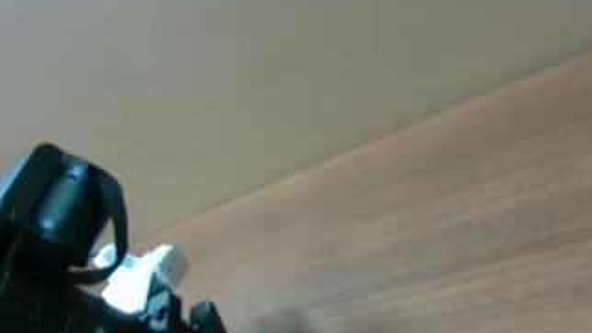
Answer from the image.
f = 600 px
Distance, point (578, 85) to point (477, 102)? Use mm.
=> Approximately 101 millimeters
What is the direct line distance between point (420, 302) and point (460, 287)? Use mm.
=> Approximately 31 millimeters
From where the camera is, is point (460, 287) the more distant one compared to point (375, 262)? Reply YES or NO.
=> NO
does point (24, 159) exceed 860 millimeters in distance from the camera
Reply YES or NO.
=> NO
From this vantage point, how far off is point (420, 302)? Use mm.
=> Approximately 415 millimeters
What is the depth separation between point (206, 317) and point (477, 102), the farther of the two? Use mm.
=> Approximately 160 millimeters
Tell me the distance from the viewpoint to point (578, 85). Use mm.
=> Approximately 498 millimeters
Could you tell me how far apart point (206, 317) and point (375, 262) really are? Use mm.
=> Approximately 147 millimeters
